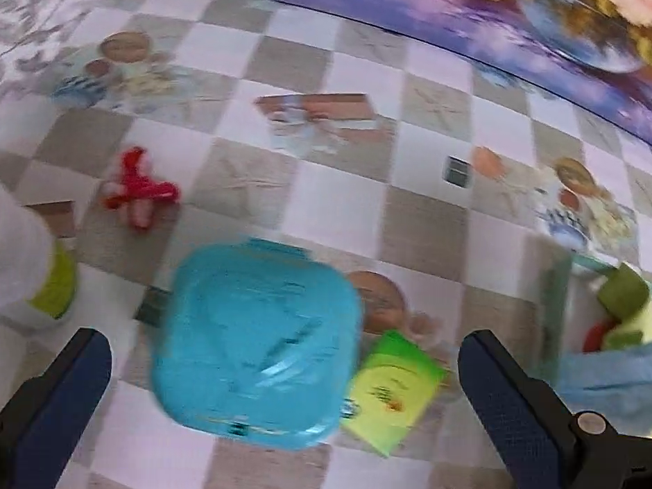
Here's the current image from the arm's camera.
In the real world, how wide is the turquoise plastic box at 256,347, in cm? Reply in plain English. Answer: The width across the turquoise plastic box at 256,347 works out to 8.3cm.
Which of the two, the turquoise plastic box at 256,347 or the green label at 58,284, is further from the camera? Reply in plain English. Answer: Between the turquoise plastic box at 256,347 and the green label at 58,284, the greater distance from the camera belongs to the green label.
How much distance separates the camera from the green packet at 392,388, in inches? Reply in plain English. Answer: From where the picture was taken, the green packet at 392,388 is about 8.6in away.
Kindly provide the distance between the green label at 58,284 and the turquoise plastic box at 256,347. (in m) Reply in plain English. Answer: The distance from the green label at 58,284 to the turquoise plastic box at 256,347 is 0.124m.
